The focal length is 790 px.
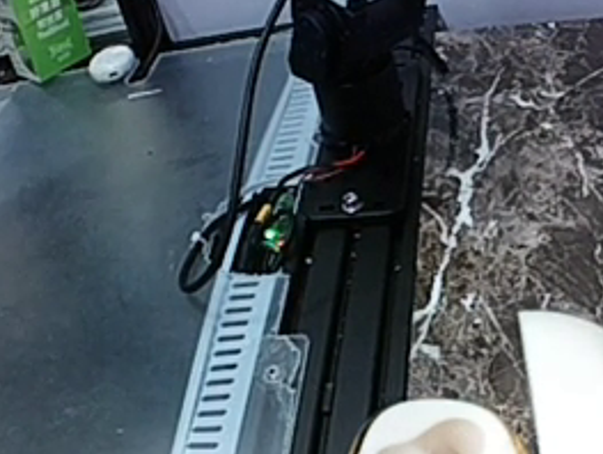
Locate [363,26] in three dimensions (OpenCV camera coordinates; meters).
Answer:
(0.036, -0.123, 0.472)

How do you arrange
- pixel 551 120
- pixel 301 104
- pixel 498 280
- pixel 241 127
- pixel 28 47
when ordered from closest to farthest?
pixel 498 280 → pixel 551 120 → pixel 241 127 → pixel 301 104 → pixel 28 47

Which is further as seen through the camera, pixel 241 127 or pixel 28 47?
pixel 28 47

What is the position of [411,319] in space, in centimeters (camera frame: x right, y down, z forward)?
(6.3, 5.3, 44.6)

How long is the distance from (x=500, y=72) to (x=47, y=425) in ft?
1.432

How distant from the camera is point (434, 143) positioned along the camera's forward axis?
570 mm

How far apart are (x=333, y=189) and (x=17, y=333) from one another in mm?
244

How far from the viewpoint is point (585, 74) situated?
1.943 feet

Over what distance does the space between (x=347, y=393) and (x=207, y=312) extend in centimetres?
11.7

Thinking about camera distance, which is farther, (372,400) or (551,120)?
(551,120)

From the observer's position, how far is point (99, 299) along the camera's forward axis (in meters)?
0.529

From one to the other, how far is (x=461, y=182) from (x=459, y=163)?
0.022m

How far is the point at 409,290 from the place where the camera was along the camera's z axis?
466 millimetres

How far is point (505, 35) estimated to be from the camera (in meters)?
0.668

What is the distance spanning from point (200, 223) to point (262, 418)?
7.27 inches

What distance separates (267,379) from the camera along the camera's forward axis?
438 mm

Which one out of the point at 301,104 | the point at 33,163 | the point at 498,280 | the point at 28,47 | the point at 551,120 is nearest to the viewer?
the point at 498,280

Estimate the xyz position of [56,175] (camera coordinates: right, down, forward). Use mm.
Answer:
(-216, -45, 669)

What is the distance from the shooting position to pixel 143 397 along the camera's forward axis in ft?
1.483

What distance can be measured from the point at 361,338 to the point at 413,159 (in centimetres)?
16.4

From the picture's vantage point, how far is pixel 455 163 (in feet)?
1.790

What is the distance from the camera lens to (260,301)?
0.488 meters

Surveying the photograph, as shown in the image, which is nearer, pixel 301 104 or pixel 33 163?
pixel 301 104
